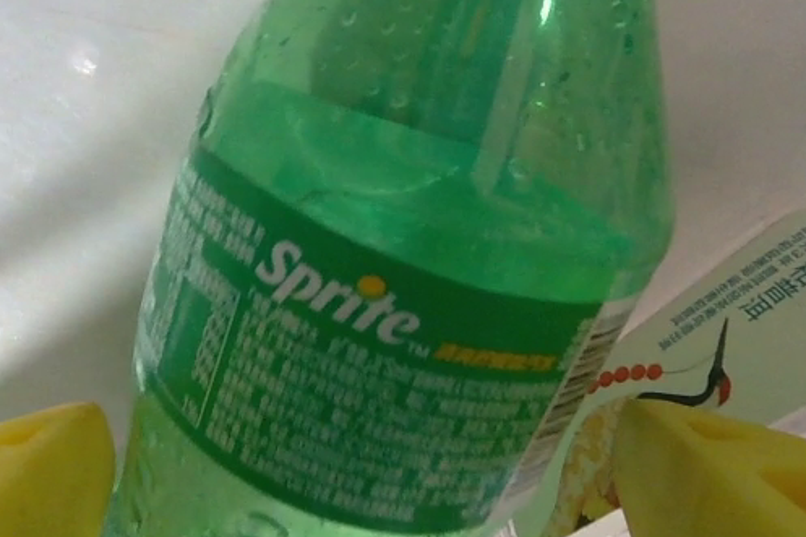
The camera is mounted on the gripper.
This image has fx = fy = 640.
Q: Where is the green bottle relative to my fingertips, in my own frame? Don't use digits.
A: right by five millimetres / up by forty-two millimetres / back by sixteen millimetres
